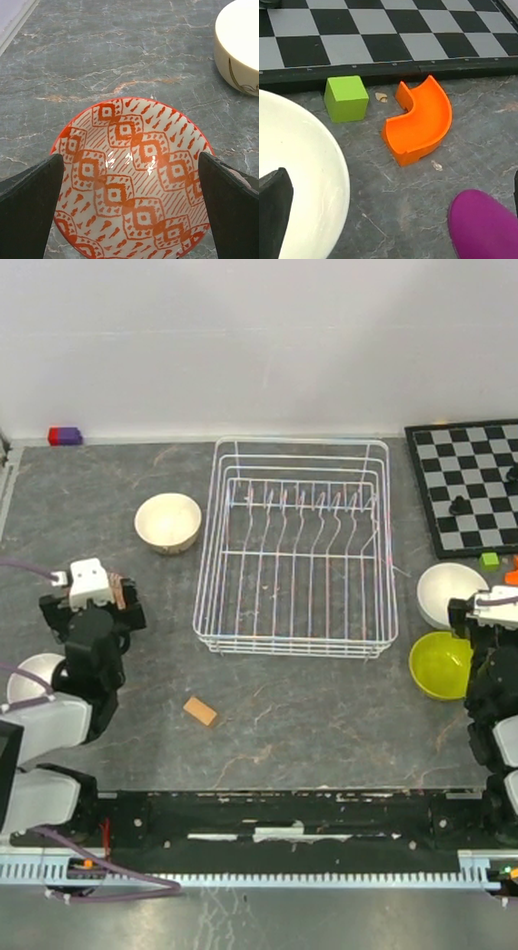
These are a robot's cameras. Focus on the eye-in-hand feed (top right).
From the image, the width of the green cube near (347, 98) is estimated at 32 mm.
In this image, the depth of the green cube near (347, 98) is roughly 279 mm.
